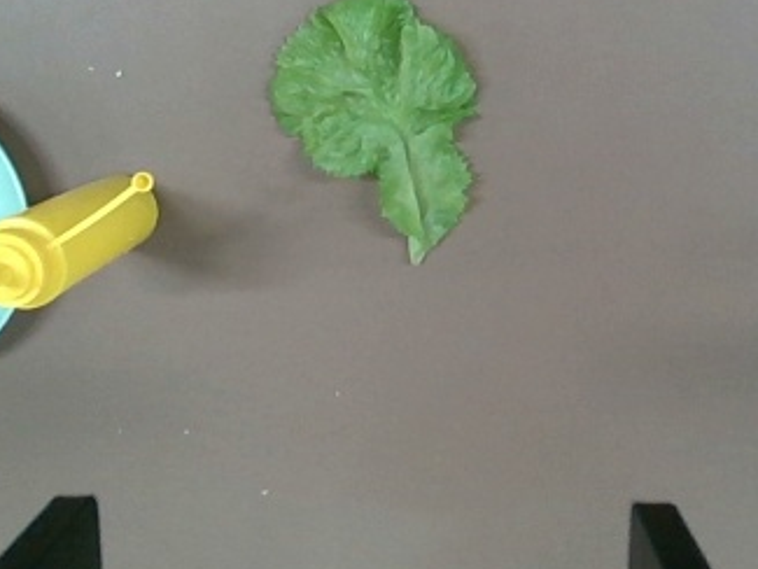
**For a 6.7 cm opening, is the lettuce leaf narrow enough? True or false?**
False.

**Along the viewing direction, how far away is the lettuce leaf, in centimetres?**
Approx. 54.8 cm.

